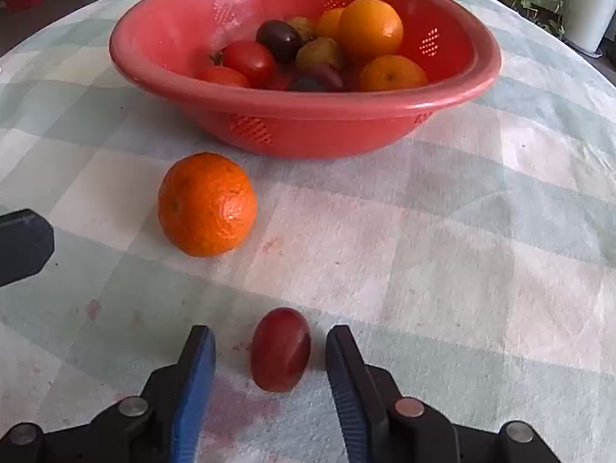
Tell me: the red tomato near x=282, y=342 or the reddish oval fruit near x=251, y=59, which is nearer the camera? red tomato
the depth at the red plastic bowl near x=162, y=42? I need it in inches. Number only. 7.3
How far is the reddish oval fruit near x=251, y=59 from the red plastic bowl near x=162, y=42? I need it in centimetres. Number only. 5.2
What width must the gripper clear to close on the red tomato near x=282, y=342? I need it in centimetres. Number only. 1.9
